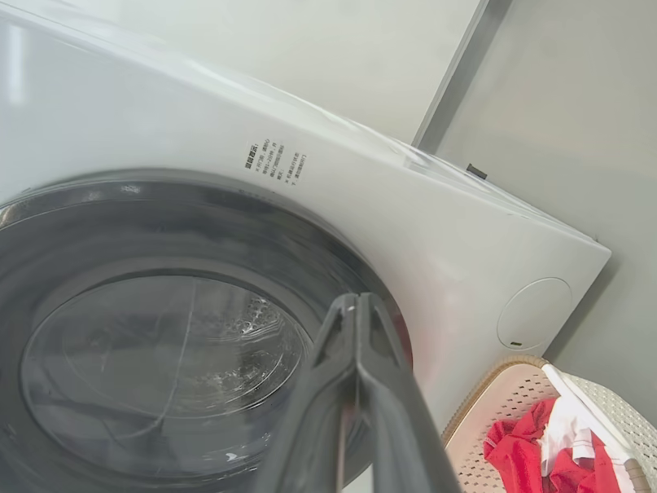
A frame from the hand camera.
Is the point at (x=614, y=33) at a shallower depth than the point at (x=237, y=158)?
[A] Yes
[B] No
B
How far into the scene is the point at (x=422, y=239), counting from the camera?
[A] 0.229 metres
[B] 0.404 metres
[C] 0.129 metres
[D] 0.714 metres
B
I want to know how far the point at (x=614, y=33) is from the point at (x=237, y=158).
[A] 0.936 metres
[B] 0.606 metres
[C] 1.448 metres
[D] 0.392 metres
B
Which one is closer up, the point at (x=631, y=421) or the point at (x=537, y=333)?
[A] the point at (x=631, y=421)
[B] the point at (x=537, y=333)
A
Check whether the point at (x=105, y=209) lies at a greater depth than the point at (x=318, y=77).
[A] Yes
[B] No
B
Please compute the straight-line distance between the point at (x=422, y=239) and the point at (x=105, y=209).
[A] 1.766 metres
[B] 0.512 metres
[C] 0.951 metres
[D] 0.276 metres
D
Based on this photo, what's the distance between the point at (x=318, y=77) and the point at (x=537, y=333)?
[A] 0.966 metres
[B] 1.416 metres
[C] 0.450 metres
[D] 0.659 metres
D
